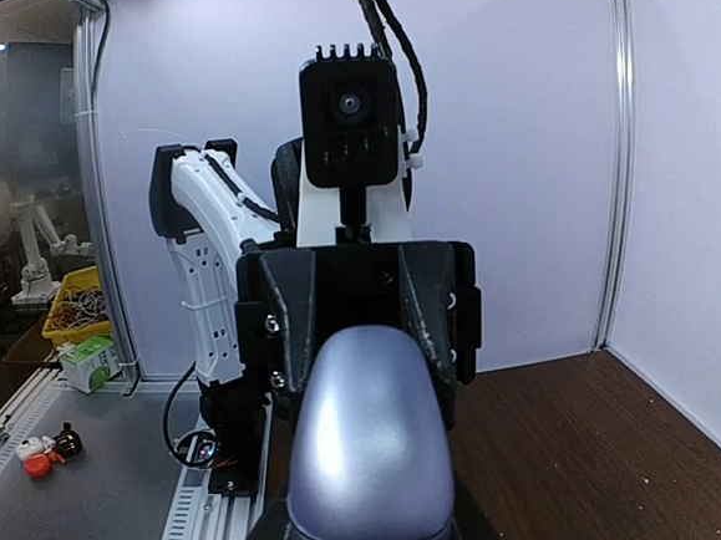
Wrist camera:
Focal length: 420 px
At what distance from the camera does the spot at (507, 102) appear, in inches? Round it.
27

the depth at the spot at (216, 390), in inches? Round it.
20

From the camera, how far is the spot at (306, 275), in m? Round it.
0.14

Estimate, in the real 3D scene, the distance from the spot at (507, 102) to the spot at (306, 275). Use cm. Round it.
68

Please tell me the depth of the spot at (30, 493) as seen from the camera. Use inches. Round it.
17

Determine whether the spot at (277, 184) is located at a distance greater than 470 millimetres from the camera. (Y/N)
N.

